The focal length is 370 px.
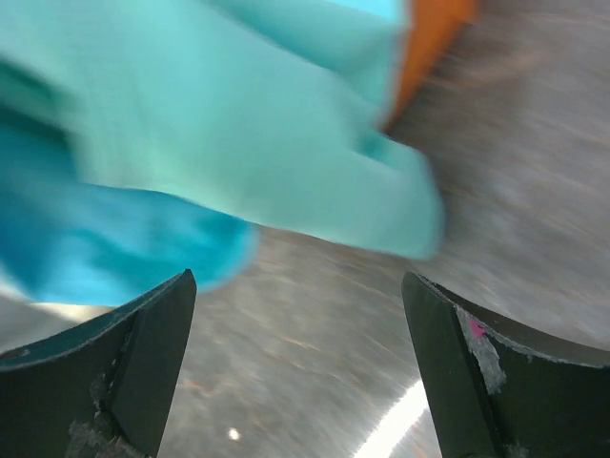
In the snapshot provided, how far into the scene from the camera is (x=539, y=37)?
1.128ft

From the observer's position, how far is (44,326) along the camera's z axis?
46.7cm

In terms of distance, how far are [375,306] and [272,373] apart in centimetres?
14.0

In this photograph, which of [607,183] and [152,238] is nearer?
[152,238]

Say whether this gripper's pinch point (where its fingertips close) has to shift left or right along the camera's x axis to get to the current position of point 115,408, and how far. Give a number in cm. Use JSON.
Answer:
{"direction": "left", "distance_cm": 4.2}

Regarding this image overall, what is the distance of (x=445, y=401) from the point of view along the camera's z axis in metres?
0.108

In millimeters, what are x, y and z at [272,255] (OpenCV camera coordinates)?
(-39, 32, 463)

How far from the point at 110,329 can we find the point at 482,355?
0.089 meters

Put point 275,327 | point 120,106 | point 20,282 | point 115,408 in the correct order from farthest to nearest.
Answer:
point 275,327 > point 20,282 > point 120,106 > point 115,408

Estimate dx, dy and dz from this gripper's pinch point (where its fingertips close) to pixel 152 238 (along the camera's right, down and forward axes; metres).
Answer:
(-0.081, -0.016, 0.056)

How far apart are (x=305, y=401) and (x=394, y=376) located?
0.099 m

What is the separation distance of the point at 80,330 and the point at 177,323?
41 mm

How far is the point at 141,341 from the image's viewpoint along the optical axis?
0.329 feet

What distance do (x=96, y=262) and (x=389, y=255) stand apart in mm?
257

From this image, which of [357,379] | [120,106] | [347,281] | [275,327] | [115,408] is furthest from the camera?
[275,327]

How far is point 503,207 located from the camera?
315mm

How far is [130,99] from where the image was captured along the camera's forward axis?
125mm

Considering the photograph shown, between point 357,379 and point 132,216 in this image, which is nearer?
point 132,216

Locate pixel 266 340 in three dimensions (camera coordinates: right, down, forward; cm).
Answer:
(-4.2, 12.6, 42.5)

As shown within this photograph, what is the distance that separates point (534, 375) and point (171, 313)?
103 mm

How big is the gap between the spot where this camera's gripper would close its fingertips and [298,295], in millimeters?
274

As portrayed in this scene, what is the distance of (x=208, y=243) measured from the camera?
21.6 centimetres

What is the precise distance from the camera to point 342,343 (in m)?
0.365

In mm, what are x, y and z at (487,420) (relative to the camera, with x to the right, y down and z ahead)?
(42, 43, 84)

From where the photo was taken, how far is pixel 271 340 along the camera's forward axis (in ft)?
1.380

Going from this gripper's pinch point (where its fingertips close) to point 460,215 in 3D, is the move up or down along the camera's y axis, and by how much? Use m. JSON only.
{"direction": "up", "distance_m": 0.034}

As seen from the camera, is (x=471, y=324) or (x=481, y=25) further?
(x=481, y=25)
